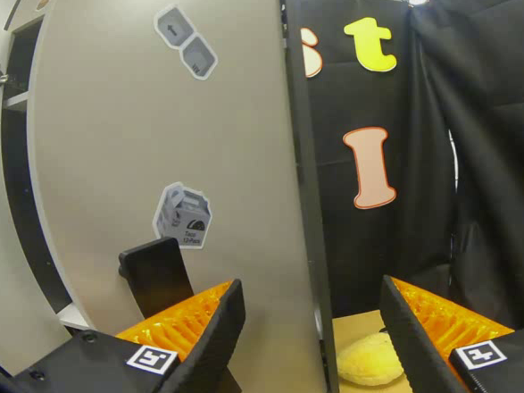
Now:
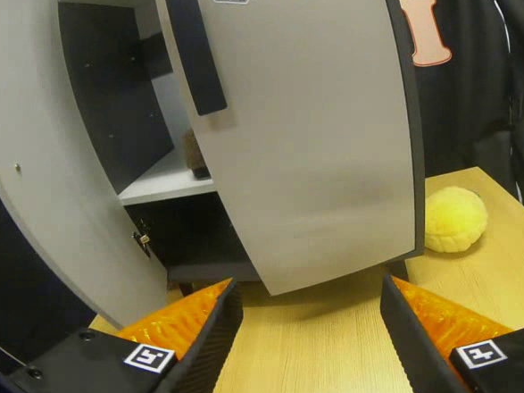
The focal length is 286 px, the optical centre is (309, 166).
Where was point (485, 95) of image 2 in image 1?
[426, 228]
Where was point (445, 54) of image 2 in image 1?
[389, 195]
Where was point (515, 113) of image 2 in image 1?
[456, 246]
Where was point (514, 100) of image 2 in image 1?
[457, 232]
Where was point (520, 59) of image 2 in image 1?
[466, 192]
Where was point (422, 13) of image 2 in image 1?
[371, 150]
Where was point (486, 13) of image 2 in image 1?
[437, 144]
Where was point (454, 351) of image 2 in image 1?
on the gripper
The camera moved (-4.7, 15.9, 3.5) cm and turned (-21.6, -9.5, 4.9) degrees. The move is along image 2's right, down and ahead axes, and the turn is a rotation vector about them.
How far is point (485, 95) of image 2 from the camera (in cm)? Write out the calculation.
Same point in image 1: (426, 228)
Lens distortion: too large to triangulate
Depth ≈ 90.9 cm
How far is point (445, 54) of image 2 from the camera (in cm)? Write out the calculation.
Same point in image 1: (389, 195)
Lens distortion: too large to triangulate
Depth ≈ 88.5 cm
